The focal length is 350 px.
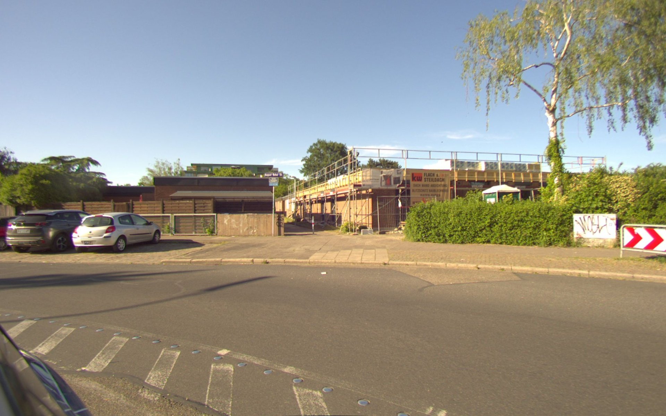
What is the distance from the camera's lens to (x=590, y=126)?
16.1 meters

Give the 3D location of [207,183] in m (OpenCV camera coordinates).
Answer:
(-7.95, -1.53, 22.92)

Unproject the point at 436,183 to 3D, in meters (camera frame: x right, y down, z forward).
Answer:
(6.12, -1.30, 19.48)

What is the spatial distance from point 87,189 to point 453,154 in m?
26.7

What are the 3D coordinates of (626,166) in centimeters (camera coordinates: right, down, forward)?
(1163, -154, 1349)

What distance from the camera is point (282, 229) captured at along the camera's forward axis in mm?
18064

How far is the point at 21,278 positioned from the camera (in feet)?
26.0

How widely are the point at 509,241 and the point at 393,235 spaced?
539 cm

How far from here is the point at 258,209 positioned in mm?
21116

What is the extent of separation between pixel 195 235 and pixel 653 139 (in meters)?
21.3

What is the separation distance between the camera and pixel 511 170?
2183cm

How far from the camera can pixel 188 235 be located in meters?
18.7

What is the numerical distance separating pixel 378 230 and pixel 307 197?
66.1 feet

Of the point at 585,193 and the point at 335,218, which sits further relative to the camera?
the point at 335,218

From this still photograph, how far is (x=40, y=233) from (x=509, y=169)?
78.9 ft

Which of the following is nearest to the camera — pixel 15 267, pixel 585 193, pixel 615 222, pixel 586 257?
pixel 586 257

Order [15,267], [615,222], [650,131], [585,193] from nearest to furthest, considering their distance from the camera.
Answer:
[15,267]
[615,222]
[585,193]
[650,131]

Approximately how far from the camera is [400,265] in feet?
30.4

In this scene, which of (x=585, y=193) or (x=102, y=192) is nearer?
(x=585, y=193)

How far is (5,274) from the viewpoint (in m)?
8.62

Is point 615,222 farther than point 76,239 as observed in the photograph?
No

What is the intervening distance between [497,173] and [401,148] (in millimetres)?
7220

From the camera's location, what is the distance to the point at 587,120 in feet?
52.6
